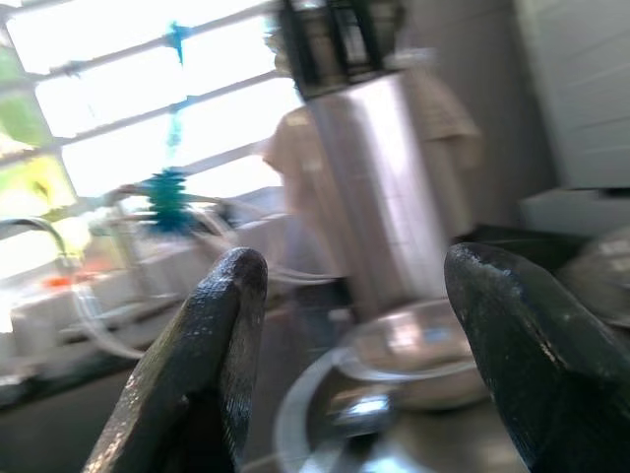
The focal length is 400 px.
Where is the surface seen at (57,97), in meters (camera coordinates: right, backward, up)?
(-0.408, -0.623, 0.214)

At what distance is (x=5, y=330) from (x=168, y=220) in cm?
38.5

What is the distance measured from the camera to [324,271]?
545 millimetres

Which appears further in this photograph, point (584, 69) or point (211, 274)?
point (584, 69)

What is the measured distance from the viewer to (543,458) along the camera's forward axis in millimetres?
65

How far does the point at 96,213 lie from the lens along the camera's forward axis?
62.6cm

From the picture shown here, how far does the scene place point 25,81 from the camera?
2.014 ft

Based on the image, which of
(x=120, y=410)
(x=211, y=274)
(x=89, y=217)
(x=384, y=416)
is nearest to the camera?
(x=120, y=410)

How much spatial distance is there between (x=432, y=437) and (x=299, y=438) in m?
0.075

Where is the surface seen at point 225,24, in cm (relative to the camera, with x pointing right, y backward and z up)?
(-14.2, -63.0, 33.4)

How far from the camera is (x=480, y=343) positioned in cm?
8.3

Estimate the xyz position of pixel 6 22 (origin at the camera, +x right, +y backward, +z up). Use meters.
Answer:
(-0.474, -0.607, 0.323)

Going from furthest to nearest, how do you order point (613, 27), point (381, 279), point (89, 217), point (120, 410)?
point (89, 217), point (613, 27), point (381, 279), point (120, 410)

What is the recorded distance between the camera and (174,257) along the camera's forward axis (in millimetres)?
612

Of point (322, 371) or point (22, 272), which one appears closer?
point (322, 371)

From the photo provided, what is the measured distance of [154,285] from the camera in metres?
0.601

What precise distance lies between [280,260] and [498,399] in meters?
0.530

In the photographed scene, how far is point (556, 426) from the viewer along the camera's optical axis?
0.200 feet

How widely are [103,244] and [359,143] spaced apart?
1.531ft

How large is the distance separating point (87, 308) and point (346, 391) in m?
0.478

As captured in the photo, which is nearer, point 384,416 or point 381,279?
point 384,416

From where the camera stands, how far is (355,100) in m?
0.339

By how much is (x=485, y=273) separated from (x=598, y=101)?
0.492 m
